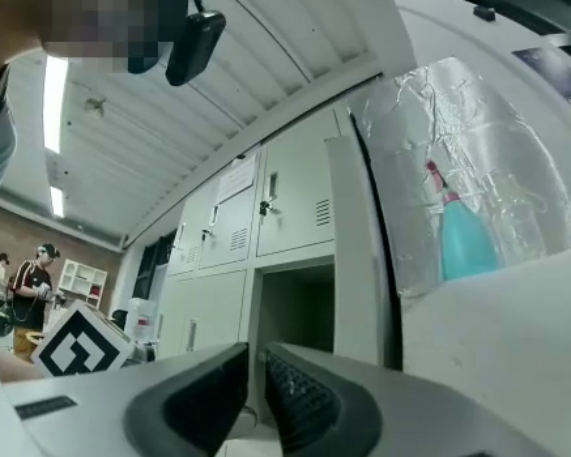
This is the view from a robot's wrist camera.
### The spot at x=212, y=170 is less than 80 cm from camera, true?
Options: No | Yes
No

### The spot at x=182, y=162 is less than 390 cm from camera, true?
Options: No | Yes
Yes

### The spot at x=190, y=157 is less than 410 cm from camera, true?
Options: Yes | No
Yes

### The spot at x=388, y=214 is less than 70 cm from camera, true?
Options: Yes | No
Yes

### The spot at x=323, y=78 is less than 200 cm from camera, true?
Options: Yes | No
Yes

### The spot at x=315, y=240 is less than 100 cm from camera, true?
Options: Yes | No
Yes

